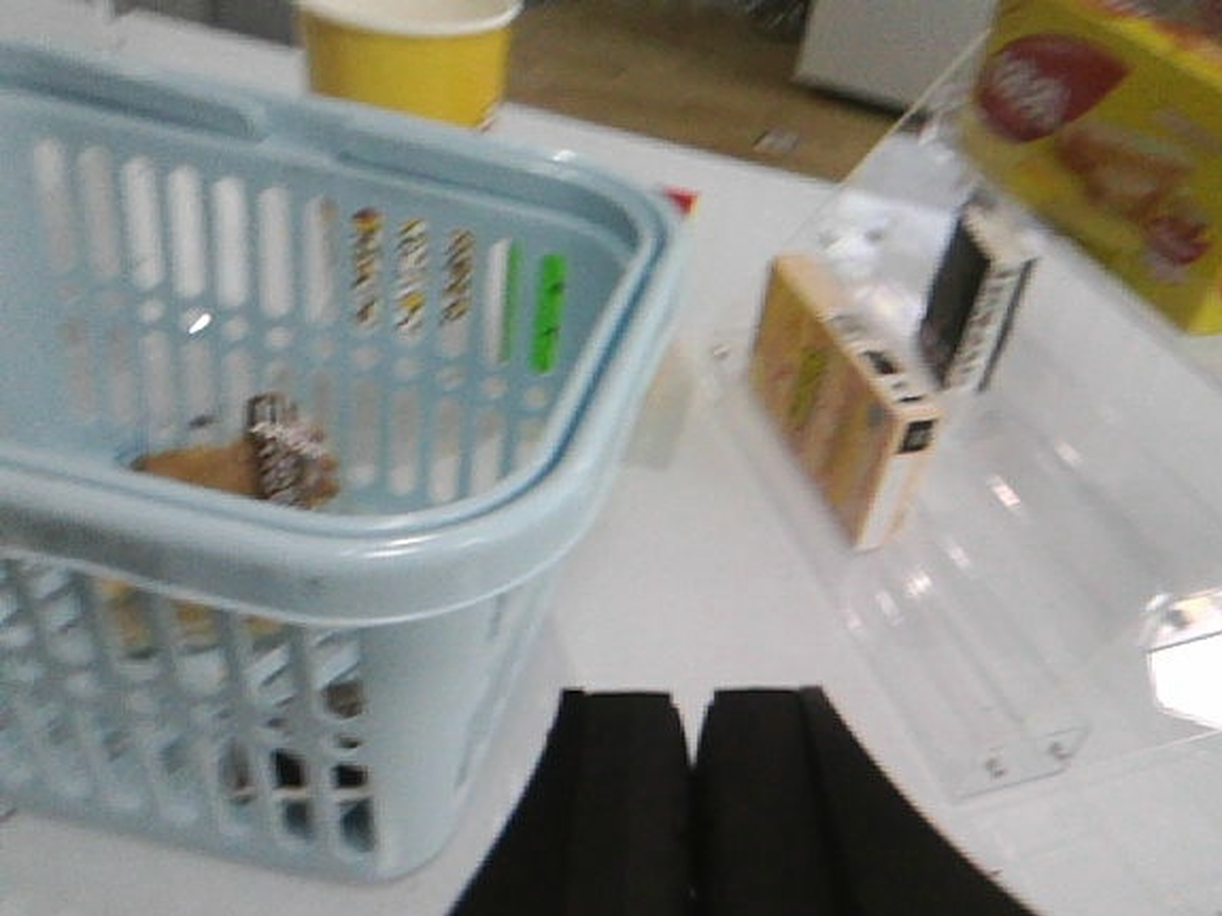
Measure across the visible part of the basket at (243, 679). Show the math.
Physical size ~ 27.0 cm
Edge pixels: (211, 850), (350, 107)
Size in the image = sqrt((350 - 211)**2 + (850 - 107)**2) = 756 px
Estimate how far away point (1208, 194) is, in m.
0.43
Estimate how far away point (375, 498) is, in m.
0.48
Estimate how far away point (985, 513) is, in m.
0.55
